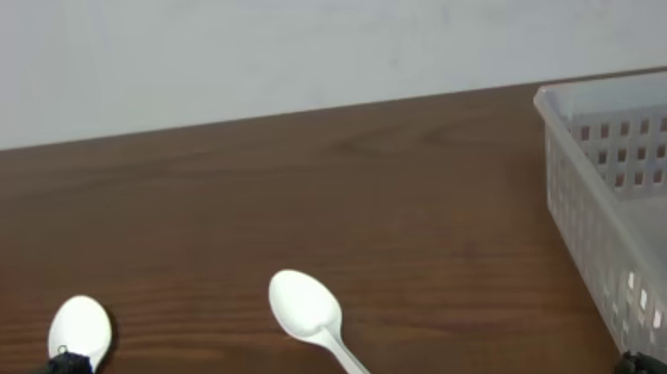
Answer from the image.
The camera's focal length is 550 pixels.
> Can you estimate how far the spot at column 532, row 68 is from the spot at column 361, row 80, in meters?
~0.179 meters
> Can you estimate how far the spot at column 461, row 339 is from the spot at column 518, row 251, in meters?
~0.086 meters
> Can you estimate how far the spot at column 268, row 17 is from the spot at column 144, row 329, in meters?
~0.329 meters
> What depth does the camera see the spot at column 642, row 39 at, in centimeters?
The spot at column 642, row 39 sits about 54.8 centimeters away.
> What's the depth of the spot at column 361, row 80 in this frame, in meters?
I'd say 0.581 meters.
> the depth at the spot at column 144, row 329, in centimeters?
Approximately 35.3 centimeters.
